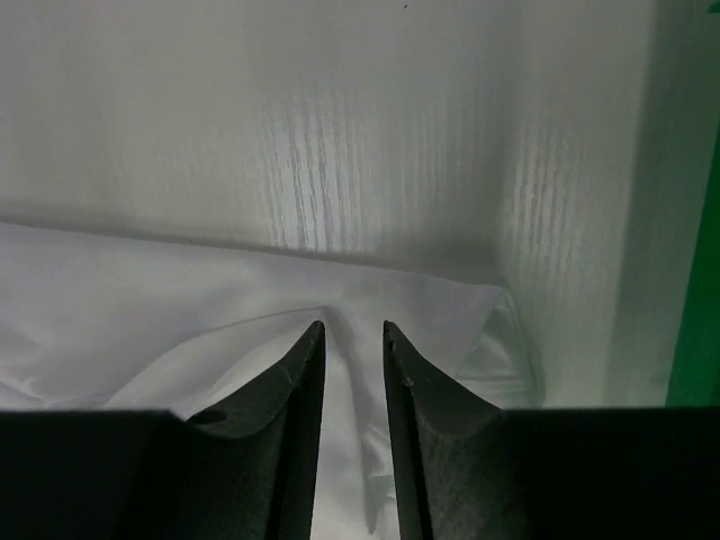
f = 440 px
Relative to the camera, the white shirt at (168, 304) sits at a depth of 19.9 cm.
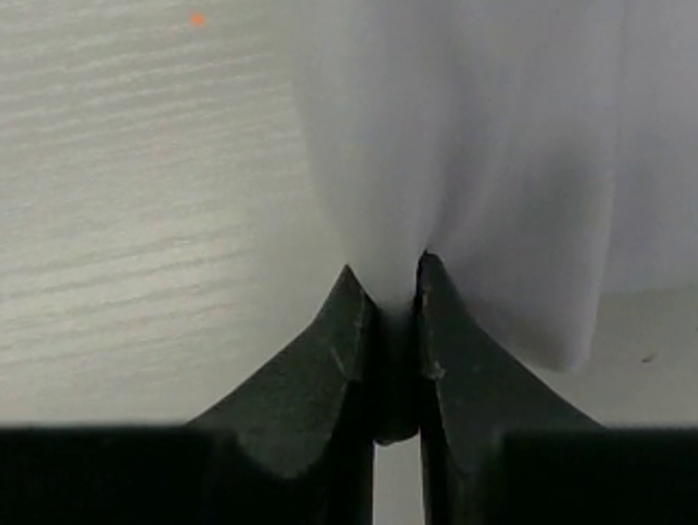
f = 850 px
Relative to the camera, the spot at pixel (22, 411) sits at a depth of 18.3 cm.
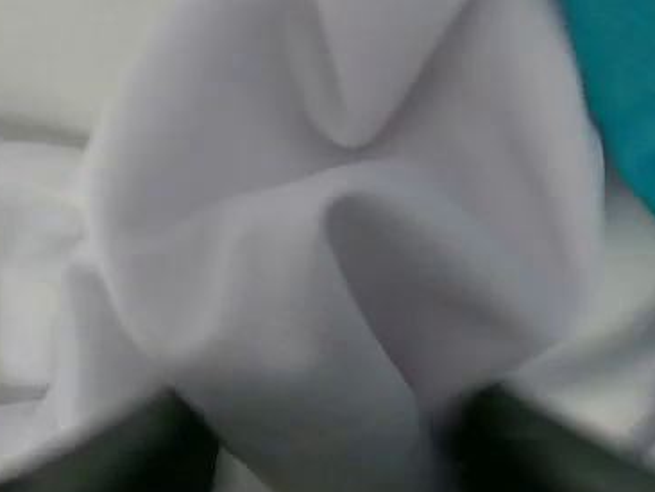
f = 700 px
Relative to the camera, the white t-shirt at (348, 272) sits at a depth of 10.7 cm.
